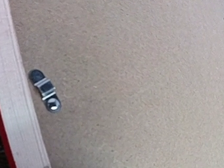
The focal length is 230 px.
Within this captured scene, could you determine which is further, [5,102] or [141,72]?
[141,72]

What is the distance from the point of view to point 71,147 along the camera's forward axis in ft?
0.374

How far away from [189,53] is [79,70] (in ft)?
0.370

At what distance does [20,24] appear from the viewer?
4.34 inches

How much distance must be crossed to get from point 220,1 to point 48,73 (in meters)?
0.262

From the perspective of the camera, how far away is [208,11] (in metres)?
0.237

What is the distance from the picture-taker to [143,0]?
0.561ft

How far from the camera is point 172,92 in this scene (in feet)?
0.555

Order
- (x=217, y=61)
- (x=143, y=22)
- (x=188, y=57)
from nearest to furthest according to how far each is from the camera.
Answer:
(x=143, y=22) → (x=188, y=57) → (x=217, y=61)

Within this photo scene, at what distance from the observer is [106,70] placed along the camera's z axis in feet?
0.449

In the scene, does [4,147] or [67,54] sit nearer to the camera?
[4,147]

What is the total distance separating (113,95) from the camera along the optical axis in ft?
0.447

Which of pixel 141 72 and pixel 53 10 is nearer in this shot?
pixel 53 10

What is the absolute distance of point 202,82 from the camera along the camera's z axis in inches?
7.79

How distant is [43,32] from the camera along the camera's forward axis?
117 mm

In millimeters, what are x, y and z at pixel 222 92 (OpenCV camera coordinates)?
(117, 6, 220)

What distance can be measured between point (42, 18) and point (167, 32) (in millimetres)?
105

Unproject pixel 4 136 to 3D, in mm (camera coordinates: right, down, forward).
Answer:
(-48, 23, 91)

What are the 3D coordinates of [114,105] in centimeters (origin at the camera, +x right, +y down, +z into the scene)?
(0.2, 1.3, 13.5)

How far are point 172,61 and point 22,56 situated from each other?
116 millimetres

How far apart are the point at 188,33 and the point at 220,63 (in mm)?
61

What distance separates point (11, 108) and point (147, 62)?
0.099 meters

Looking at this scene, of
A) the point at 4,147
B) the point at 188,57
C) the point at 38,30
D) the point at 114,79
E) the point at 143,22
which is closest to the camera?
the point at 4,147
